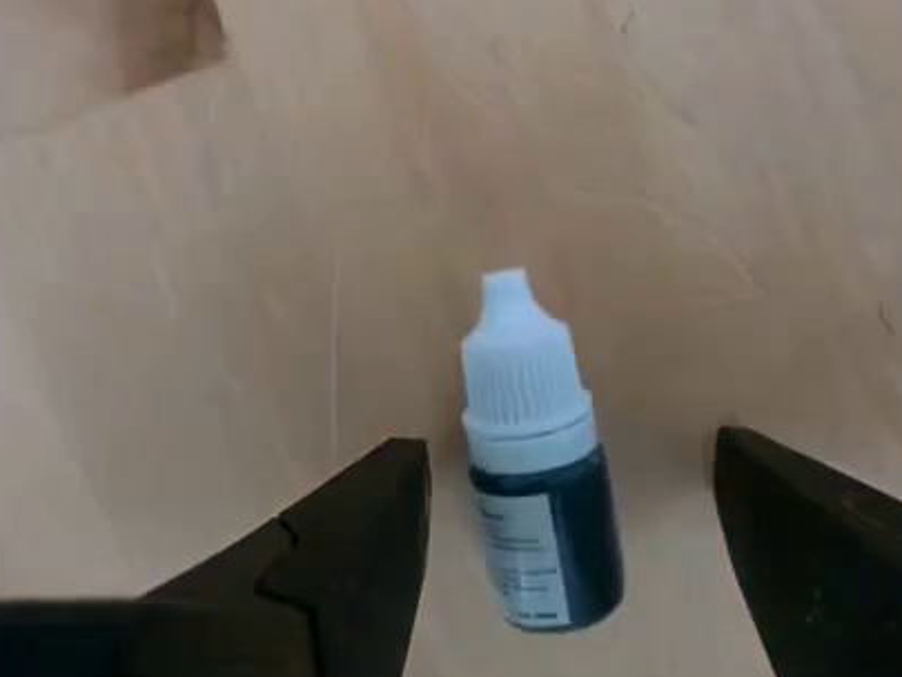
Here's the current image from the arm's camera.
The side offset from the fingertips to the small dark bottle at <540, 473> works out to 0.6 centimeters to the left.
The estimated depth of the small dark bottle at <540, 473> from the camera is 9.7 centimeters.
